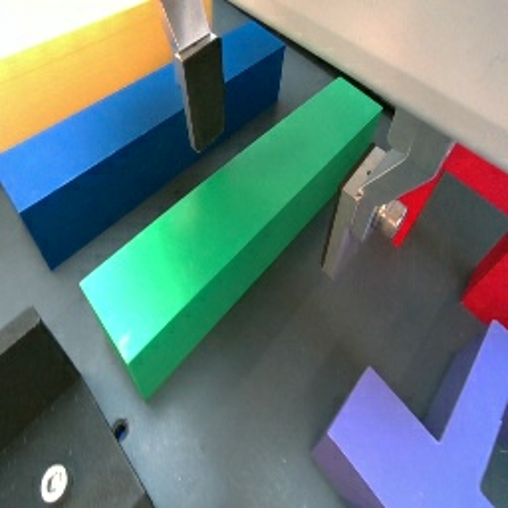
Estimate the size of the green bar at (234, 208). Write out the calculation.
Real size: about 19.8 cm
Edges: (114, 341), (349, 83)
Apparent size = sqrt((349 - 114)^2 + (341 - 83)^2) = 349 px
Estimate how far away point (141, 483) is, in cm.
12.7
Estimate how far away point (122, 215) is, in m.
0.194
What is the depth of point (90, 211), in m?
0.174
